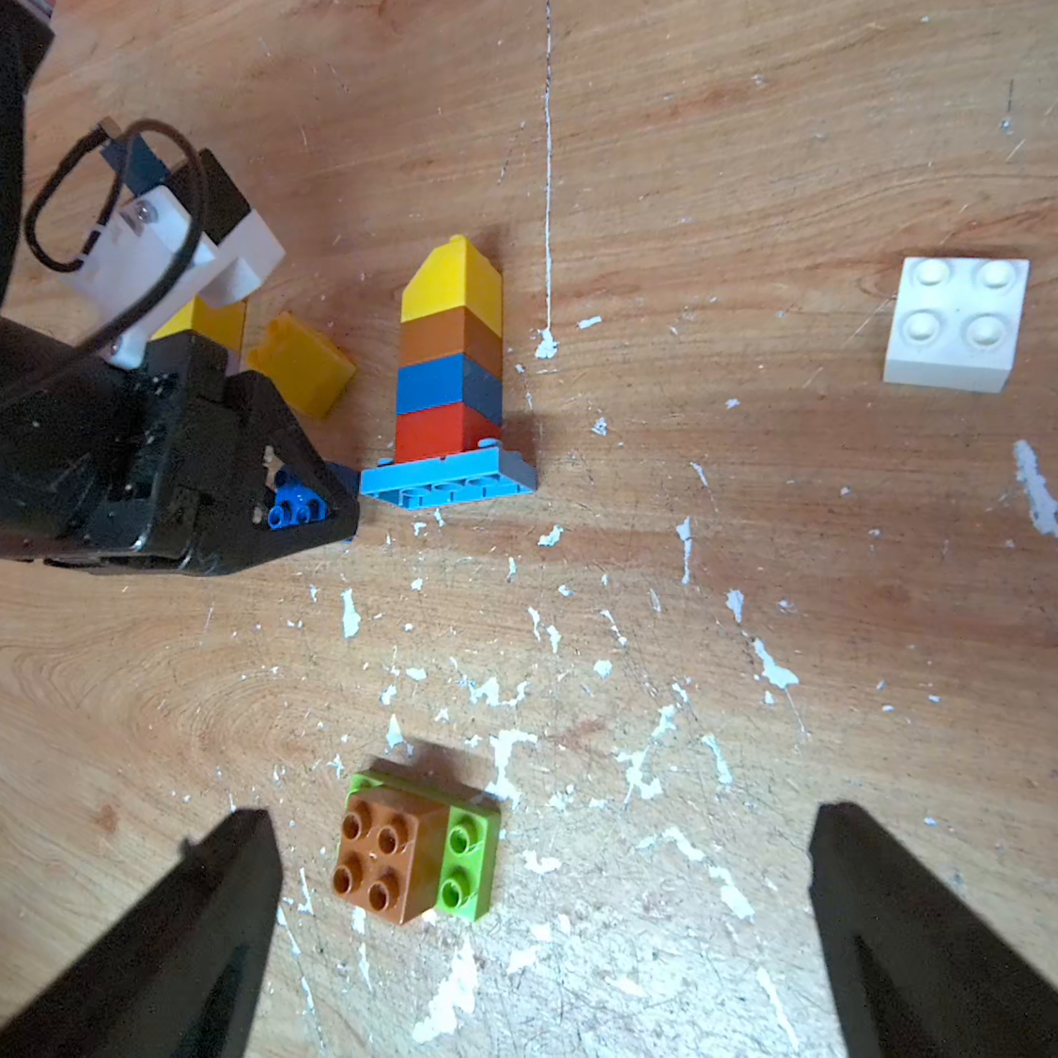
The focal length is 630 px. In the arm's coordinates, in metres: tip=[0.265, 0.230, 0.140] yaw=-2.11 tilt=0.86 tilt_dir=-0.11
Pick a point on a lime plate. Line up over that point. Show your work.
Lime plate: pixel (467, 858)
Going straight down, the gripper lands at: (718, 757)
Gap right in the image ≈ -0.088 m
Gap up in the image ≈ -0.034 m
Image right, in the arm's axes = (cos(yaw), sin(yaw)) = (cos(-2.11), sin(-2.11)) = (-0.513, -0.858)
Image up, in the arm's axes = (-sin(yaw), cos(yaw)) = (0.858, -0.513)
Move = gap right × image right + gap up × image up = -0.088 × (-0.513, -0.858) + (-0.034) × (0.858, -0.513) = (0.016, 0.093) m
Goal = tip + move = (0.265, 0.230) + (0.016, 0.093) = (0.281, 0.323) m
Distance to move = √(0.016² + 0.093²) = 0.094 m
Lined up to begin with (within 0.02 m)? 0.094 ≥ 0.02, so no
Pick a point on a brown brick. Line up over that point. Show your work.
Brown brick: pixel (386, 854)
Going straight down, the gripper lands at: (718, 757)
Gap right in the image ≈ -0.106 m
Gap up in the image ≈ -0.031 m
Image right, in the arm's axes = (cos(yaw), sin(yaw)) = (cos(-2.11), sin(-2.11)) = (-0.513, -0.858)
Image up, in the arm's axes = (-sin(yaw), cos(yaw)) = (0.858, -0.513)
Move = gap right × image right + gap up × image up = -0.106 × (-0.513, -0.858) + (-0.031) × (0.858, -0.513) = (0.028, 0.107) m
Goal = tip + move = (0.265, 0.230) + (0.028, 0.107) = (0.293, 0.337) m
Distance to move = √(0.028² + 0.107²) = 0.111 m
Lined up to begin with (within 0.02 m)? 0.111 ≥ 0.02, so no
